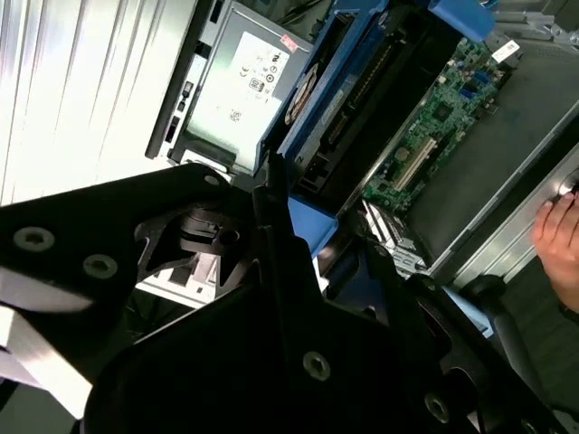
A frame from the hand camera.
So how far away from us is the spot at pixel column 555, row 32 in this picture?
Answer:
31.2 centimeters.
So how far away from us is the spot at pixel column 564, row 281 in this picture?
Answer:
63.4 centimeters.
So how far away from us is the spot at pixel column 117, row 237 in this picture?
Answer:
7.3 centimeters.
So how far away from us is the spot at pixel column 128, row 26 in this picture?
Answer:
42.9 centimeters.
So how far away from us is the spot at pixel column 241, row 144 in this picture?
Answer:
34.4 centimeters.
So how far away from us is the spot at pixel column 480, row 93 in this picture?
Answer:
46.1 centimeters.
